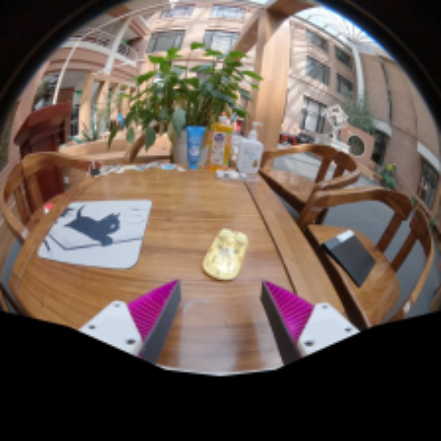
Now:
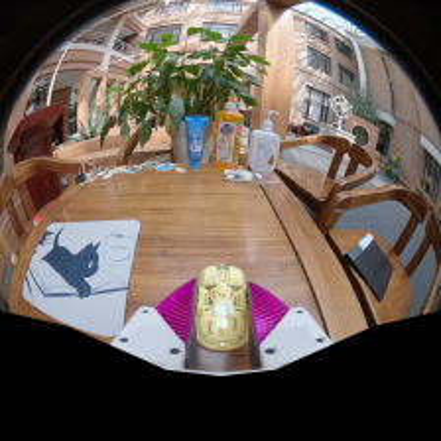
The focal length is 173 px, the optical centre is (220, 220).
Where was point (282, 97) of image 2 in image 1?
[275, 109]
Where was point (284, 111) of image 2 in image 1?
[276, 122]
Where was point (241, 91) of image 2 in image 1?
[234, 105]
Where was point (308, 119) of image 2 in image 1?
[304, 129]
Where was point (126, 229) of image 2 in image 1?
[141, 205]
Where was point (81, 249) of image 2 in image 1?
[104, 217]
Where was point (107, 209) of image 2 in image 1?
[123, 193]
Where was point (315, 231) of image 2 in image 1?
[285, 213]
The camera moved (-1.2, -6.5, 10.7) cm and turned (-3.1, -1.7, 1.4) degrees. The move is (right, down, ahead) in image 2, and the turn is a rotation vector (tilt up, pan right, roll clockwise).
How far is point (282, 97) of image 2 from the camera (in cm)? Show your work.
In image 1: (275, 109)
Lens distortion: too large to triangulate
Estimated depth ≈ 118.7 cm
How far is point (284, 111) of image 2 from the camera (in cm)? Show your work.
In image 1: (276, 122)
Lens distortion: too large to triangulate
Estimated depth ≈ 127.4 cm
